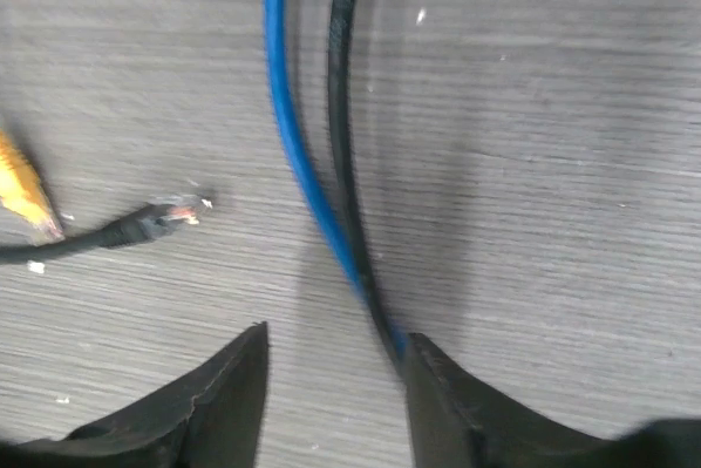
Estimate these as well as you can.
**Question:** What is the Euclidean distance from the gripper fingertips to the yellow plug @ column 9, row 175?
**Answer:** About 13.3 cm straight-line.

